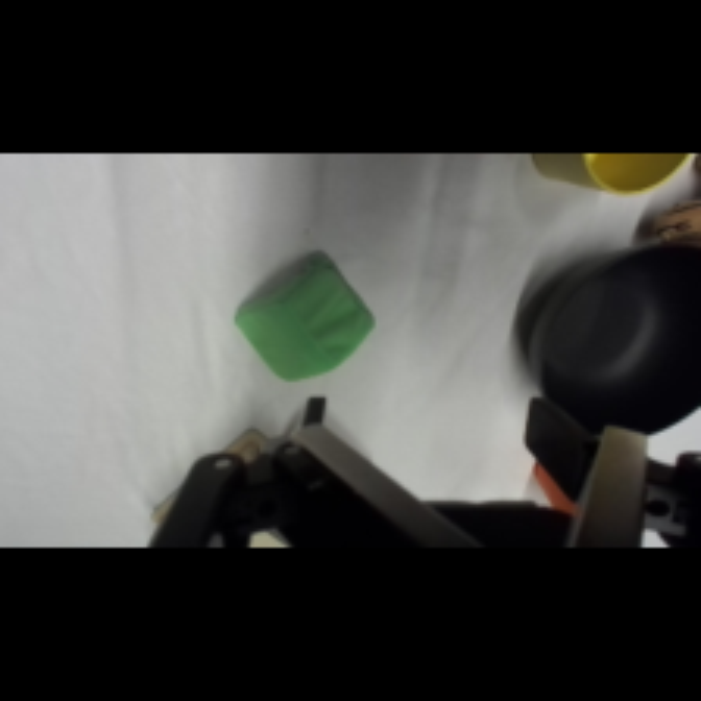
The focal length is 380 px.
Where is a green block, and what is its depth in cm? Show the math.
Pixel: (305, 317)
Edge pixels: (260, 353), (348, 287)
Size in the image = sqrt((348 - 260)**2 + (353 - 287)**2) = 110 px
Actual size ~ 9.5 cm
Distance from the camera = focal length * actual size / size in the image = 380 * 9.5 / 110 = 32.8 cm
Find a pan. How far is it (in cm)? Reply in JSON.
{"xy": [614, 336], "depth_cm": 37.4}
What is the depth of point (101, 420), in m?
0.362
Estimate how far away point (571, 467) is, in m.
0.121
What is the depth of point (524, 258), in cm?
34.5
